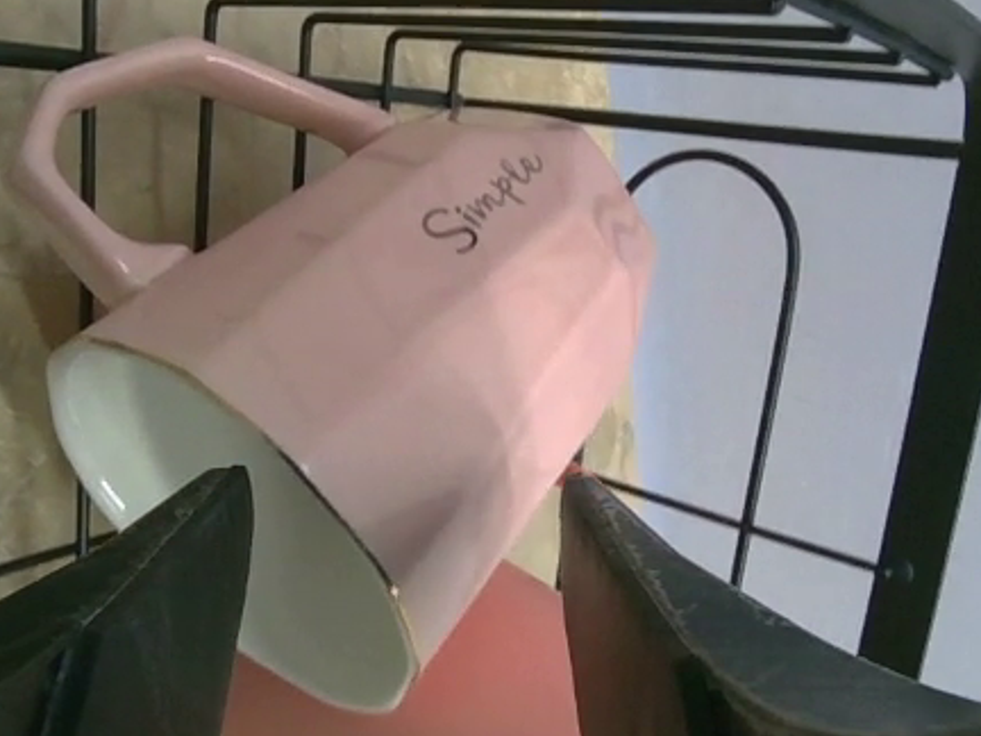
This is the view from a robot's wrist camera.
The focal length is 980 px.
Prompt: If the two vertical halves of the frame changed places, would the handle located at (x=114, y=260) be found to the right of the centre line?
Response: Yes.

Prompt: If you removed whichever of the salmon mug located at (x=375, y=350) or the handle located at (x=114, y=260) is further left in the image, which would remain?
Response: The salmon mug.

